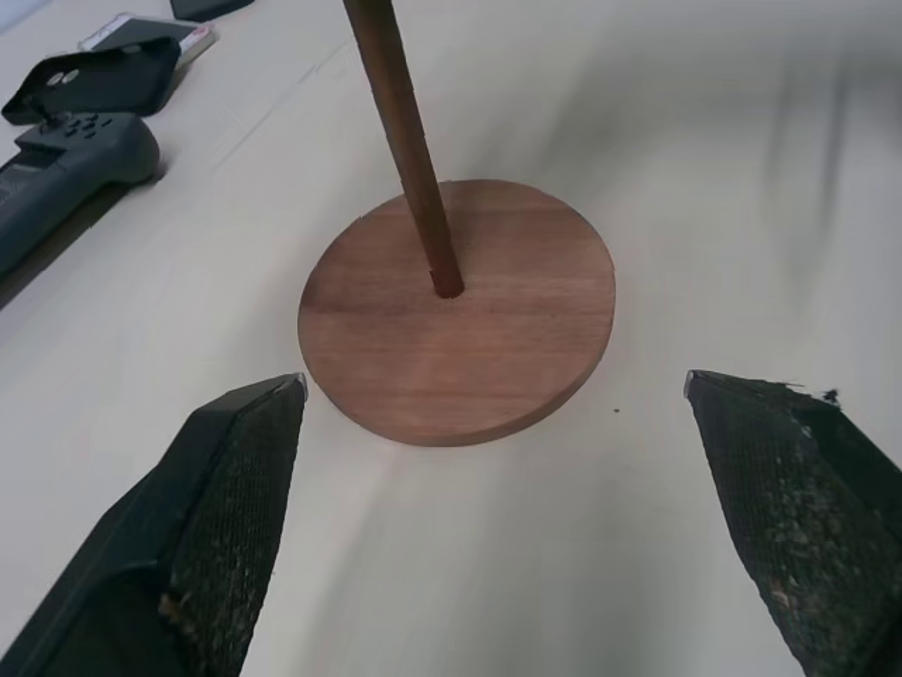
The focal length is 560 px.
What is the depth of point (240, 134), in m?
0.365
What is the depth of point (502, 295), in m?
0.234
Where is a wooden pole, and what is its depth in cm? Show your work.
Position in the image: (402, 127)
Edges: (390, 151), (425, 140)
Apparent size = sqrt((425 - 390)^2 + (151 - 140)^2) = 37 px
Physical size ≈ 1.1 cm
Depth = focal length * physical size / apparent size = 560 * 1.1 / 37 = 16.6 cm
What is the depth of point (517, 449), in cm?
20.4
